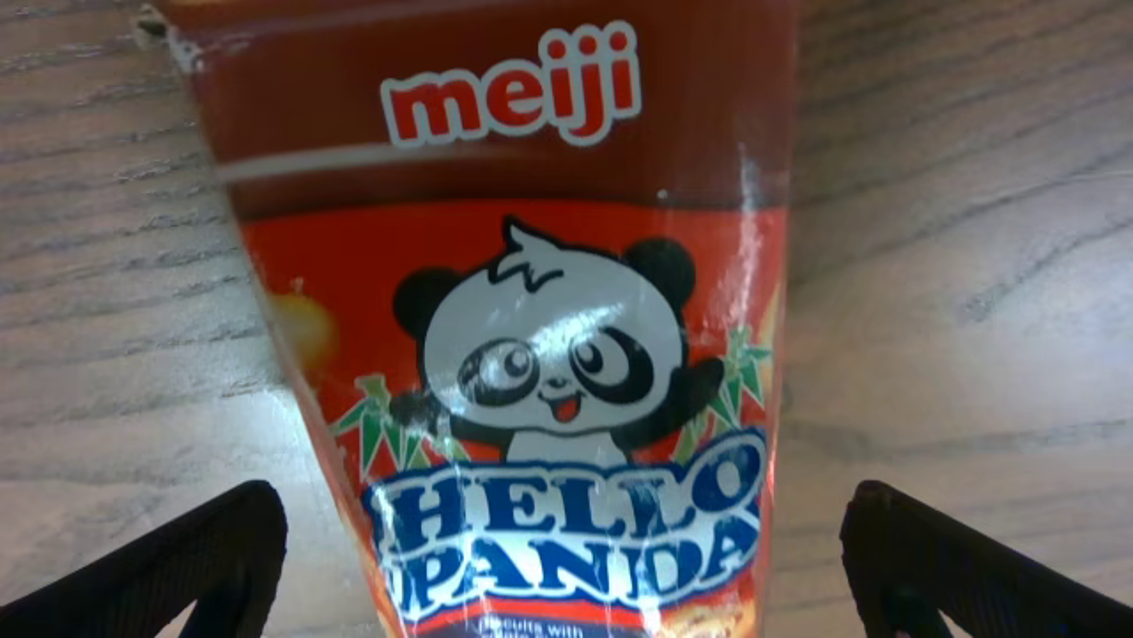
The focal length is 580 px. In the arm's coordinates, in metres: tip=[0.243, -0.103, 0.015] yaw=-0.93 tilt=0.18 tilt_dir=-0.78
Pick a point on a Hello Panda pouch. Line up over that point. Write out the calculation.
Hello Panda pouch: at (501, 160)
Where the gripper would land: (559, 527)
Gap right in the image ≈ -0.009 m
Gap up in the image ≈ 0.062 m
Image right, in the arm's axes = (cos(yaw), sin(yaw)) = (cos(-0.93), sin(-0.93)) = (0.598, -0.802)
Image up, in the arm's axes = (-sin(yaw), cos(yaw)) = (0.802, 0.598)
Move = gap right × image right + gap up × image up = -0.009 × (0.598, -0.802) + 0.062 × (0.802, 0.598) = (0.044, 0.044) m
Goal = tip + move = (0.243, -0.103) + (0.044, 0.044) = (0.287, -0.059) m
Length of the move = √(0.044² + 0.044²) = 0.062 m
Lined up before moving (within 0.02 m)? 0.062 ≥ 0.02, so no
